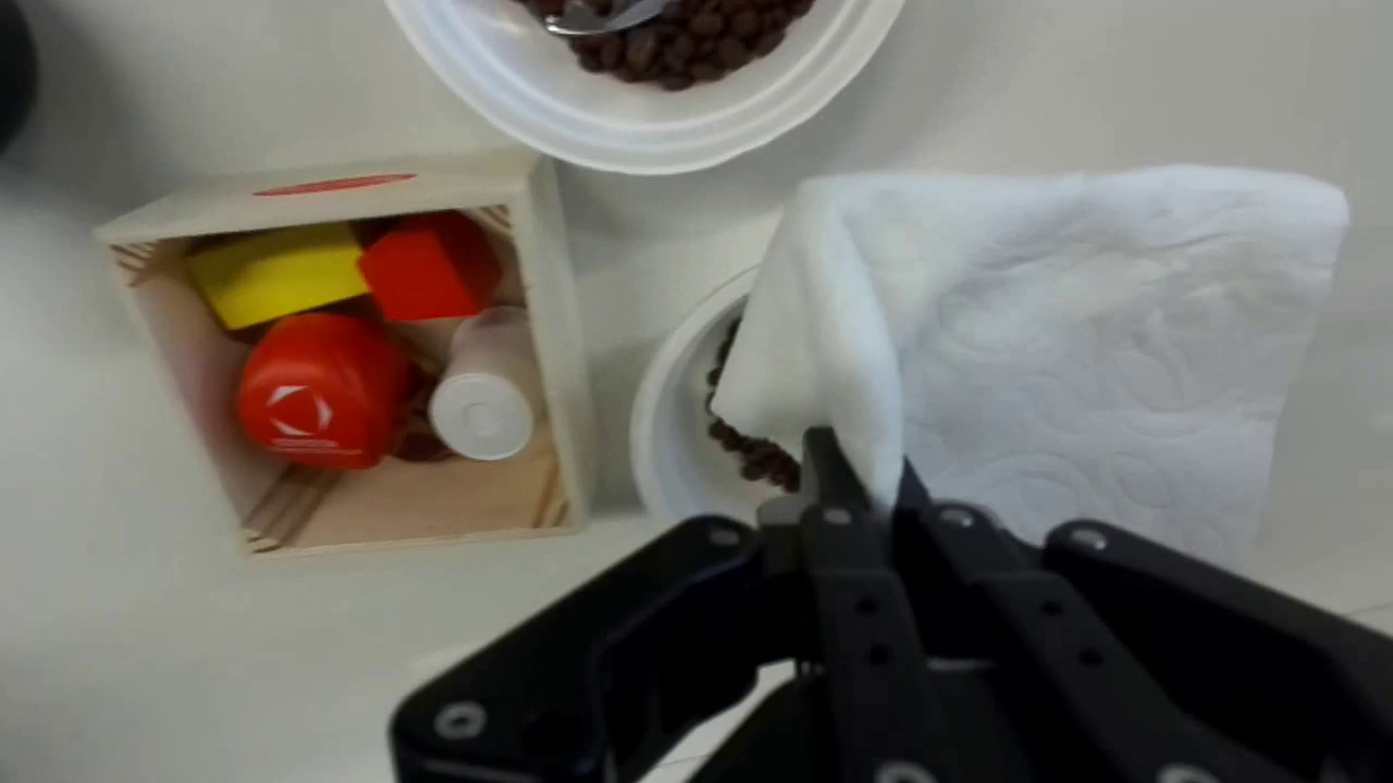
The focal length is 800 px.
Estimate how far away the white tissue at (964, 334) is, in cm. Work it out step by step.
Real span ≈ 12.1 cm
Edge pixels: (747, 310), (1294, 372)
Apparent span = √((1294 − 747)² + (372 − 310)²) = 551 px
Depth = focal length × real span ÷ apparent span = 800 × 12.1 ÷ 551 = 17.6 cm
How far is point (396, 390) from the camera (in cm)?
30.5
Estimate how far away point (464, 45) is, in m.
0.227
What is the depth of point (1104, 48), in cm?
27.7
